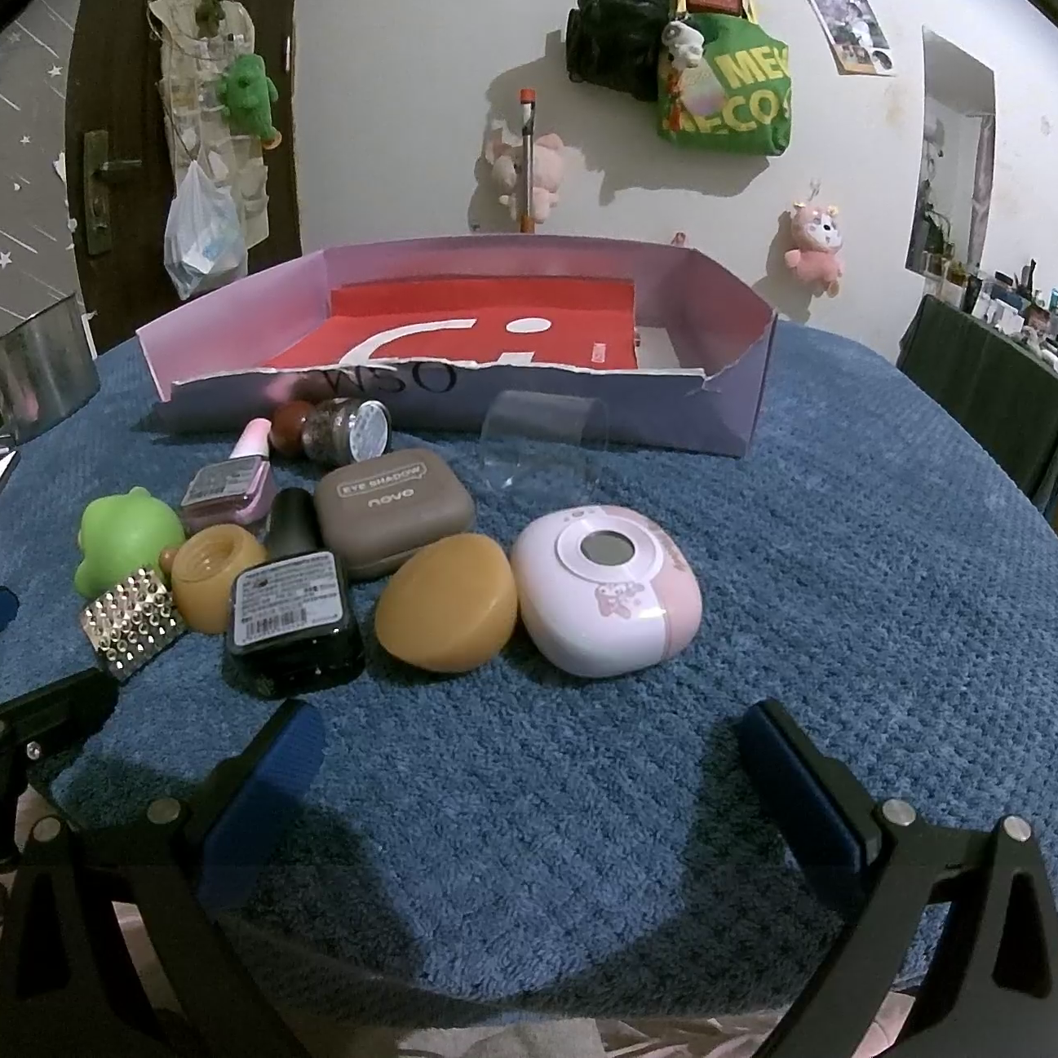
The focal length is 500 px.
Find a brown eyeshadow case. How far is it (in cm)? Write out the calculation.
Position in the image: (391, 506)
Edge pixels: (323, 543), (454, 472)
Size in the image = √((454 - 323)² + (543 - 472)²) = 149 px
Real size ≈ 4.7 cm
Depth = focal length · real size / size in the image = 500 · 4.7 / 149 = 15.8 cm
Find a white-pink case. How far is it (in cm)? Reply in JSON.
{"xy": [603, 597], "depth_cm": 11.4}
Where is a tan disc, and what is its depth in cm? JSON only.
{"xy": [446, 606], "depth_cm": 11.4}
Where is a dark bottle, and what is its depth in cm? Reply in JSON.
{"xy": [289, 617], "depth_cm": 11.2}
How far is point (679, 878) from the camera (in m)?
0.085
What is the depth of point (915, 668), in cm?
12.0
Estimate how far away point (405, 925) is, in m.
0.078
